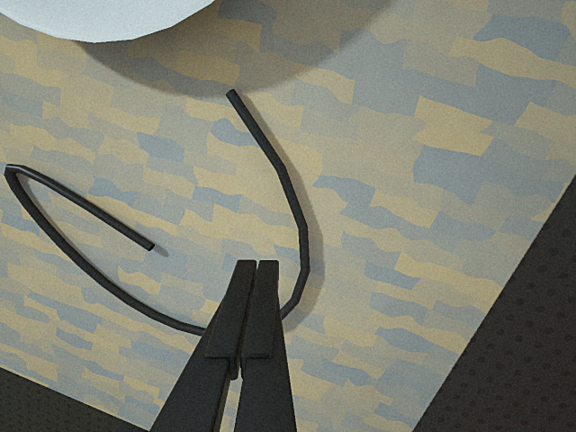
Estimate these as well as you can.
Q: dist the spot at (527, 283) to the spot at (157, 258) (centimetres)?
A: 95.2 centimetres.
Q: How far from the spot at (517, 98) is the spot at (355, 409) (centimetres)?
A: 22.3 centimetres.
Q: If you stretched a string from the spot at (87, 325) straight to the spot at (223, 31), how long would it be (centimetres)?
A: 24.8 centimetres.
Q: Depth comparison between the spot at (517, 98) and the spot at (157, 258): which is farther?
A: The spot at (157, 258).
Q: Depth comparison between the spot at (223, 31) and the spot at (527, 283): which is farther?
A: The spot at (527, 283).
Q: Depth to the spot at (355, 409), please. Report lengths in centimetres.
A: 20.1 centimetres.
Q: Where along the depth axis is the spot at (87, 325), counting from the camera (centimetres)?
A: 22.7 centimetres.
